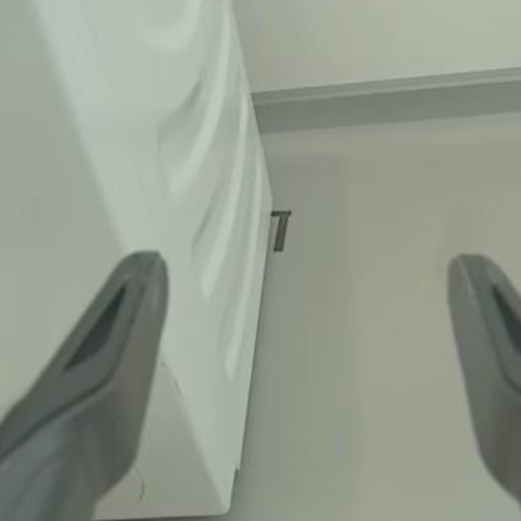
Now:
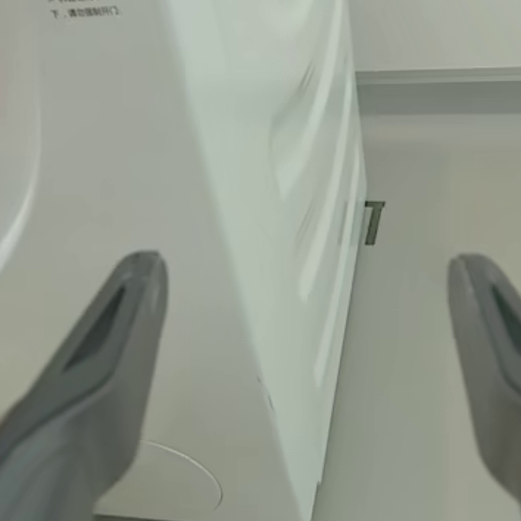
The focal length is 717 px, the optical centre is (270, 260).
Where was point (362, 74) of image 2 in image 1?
[260, 93]
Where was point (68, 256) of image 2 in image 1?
out of view
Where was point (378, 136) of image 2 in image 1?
[281, 150]
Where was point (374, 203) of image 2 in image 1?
[281, 213]
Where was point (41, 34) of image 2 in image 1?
out of view
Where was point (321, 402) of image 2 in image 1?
[235, 394]
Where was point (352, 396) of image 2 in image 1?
[268, 390]
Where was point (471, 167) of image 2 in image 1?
[369, 173]
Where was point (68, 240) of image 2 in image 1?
out of view
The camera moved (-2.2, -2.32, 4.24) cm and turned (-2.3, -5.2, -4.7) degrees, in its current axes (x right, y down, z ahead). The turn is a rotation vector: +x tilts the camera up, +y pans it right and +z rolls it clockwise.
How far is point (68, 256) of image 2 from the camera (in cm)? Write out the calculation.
Match in image 1: out of view, so can't triangulate
Estimated depth ≈ 36.6 cm
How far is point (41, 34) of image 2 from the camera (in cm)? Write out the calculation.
Match in image 1: out of view, so can't triangulate
Estimated depth ≈ 28.8 cm
